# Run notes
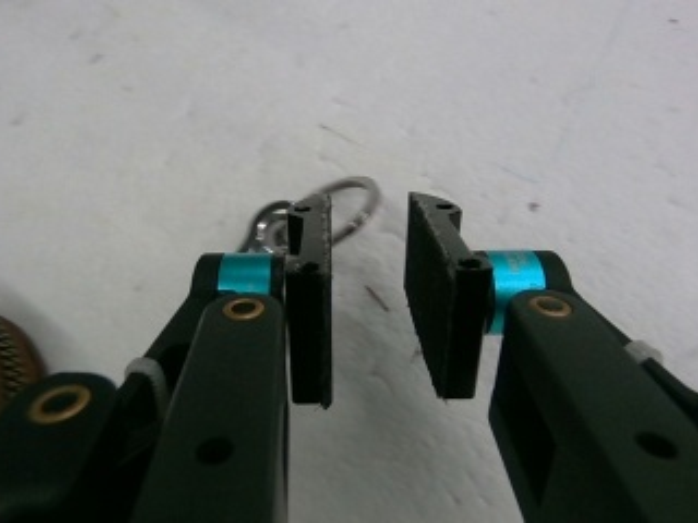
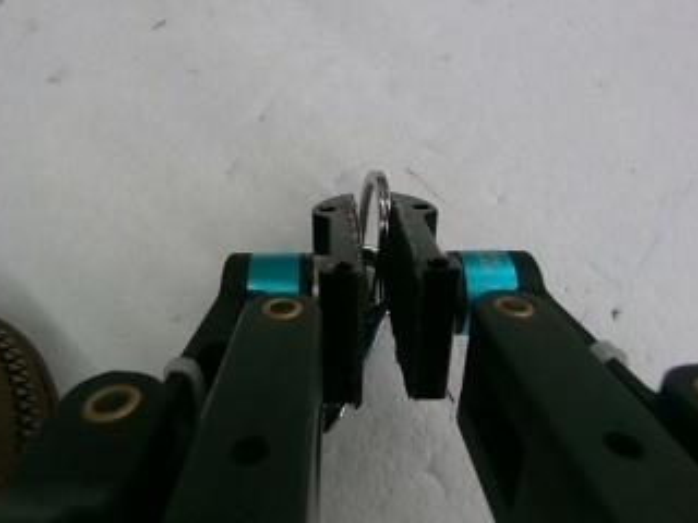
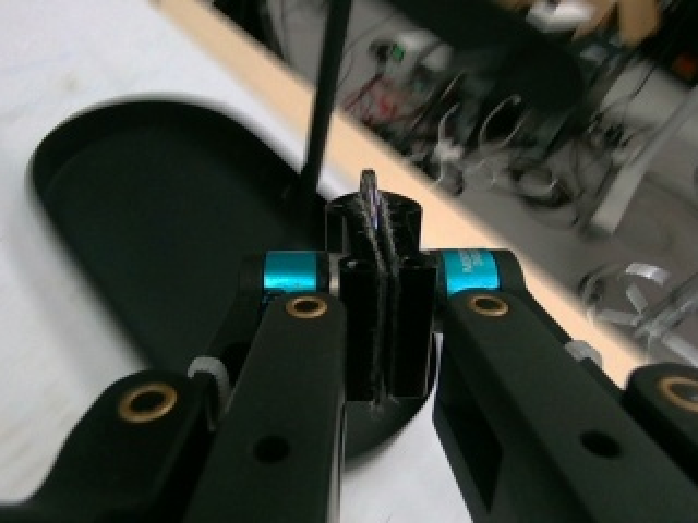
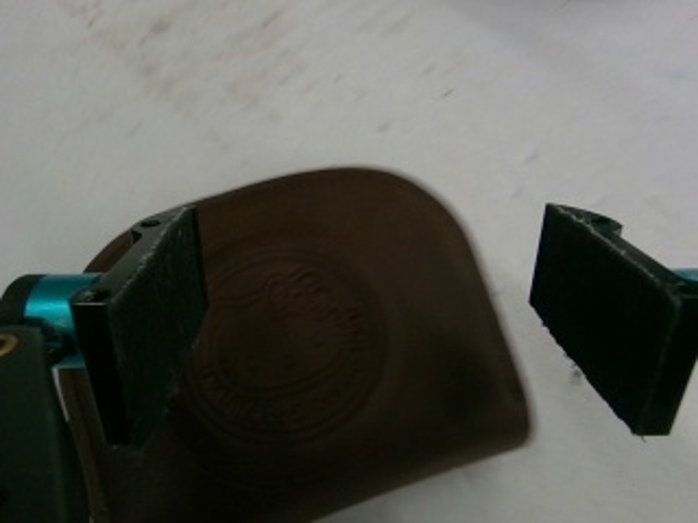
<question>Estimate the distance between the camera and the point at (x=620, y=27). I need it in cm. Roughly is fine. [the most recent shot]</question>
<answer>The depth is 22cm.</answer>
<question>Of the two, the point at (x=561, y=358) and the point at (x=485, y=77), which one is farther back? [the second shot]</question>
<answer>That would be the point at (x=485, y=77).</answer>
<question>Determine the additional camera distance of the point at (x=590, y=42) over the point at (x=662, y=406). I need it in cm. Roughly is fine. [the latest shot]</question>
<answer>Around 13cm, I think.</answer>
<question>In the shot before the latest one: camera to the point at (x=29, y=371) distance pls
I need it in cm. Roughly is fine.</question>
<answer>Roughly 24cm from the viewpoint.</answer>
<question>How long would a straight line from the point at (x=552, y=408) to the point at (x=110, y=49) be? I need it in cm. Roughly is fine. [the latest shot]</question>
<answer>Somewhere around 22cm.</answer>
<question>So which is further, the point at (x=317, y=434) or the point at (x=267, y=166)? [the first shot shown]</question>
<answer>The point at (x=267, y=166) is the farther one.</answer>
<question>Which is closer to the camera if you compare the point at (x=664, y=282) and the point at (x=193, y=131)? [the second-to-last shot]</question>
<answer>The point at (x=193, y=131) is closest.</answer>
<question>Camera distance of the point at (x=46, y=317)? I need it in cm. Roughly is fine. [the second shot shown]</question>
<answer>Depth: 10cm.</answer>
